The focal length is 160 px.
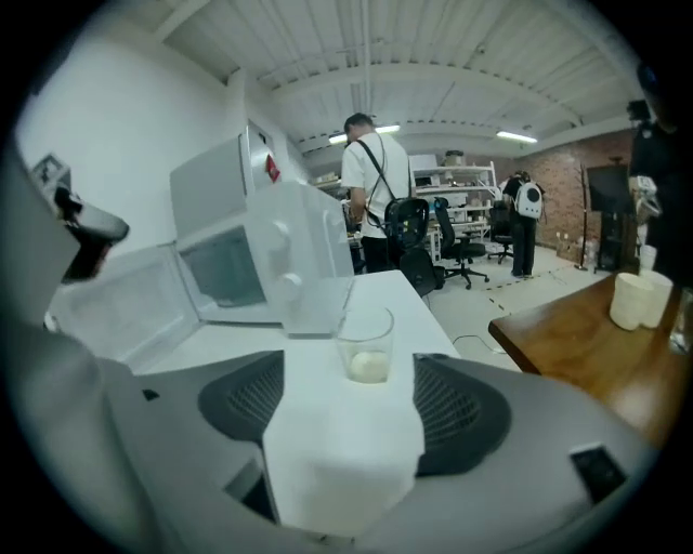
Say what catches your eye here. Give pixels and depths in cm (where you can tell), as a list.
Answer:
- cup [366, 345]
- microwave [284, 272]: 25.3 cm
- small red label [271, 169]: 79.3 cm
- white desk [417, 303]: 34.5 cm

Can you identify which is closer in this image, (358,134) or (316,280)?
(316,280)

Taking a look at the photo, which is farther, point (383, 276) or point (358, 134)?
point (358, 134)

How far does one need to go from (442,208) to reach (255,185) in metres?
2.448

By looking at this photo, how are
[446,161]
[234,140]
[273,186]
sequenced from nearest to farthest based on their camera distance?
1. [273,186]
2. [234,140]
3. [446,161]

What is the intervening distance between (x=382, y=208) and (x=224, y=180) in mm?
817

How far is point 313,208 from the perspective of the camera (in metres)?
0.246

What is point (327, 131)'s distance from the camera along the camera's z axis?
2724 mm

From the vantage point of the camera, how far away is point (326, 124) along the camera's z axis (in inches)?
97.78

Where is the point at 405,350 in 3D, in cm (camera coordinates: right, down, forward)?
(8.4, 11.0, 21.9)

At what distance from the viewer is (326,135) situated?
9.497ft

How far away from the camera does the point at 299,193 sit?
8.14 inches

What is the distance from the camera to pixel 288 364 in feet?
0.754

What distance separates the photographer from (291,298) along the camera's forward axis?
0.245 m

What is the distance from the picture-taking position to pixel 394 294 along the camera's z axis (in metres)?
0.409

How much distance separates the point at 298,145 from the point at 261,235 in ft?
13.203

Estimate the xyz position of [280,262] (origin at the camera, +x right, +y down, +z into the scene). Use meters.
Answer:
(-0.106, -0.020, 0.249)

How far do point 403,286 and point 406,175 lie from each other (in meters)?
0.704
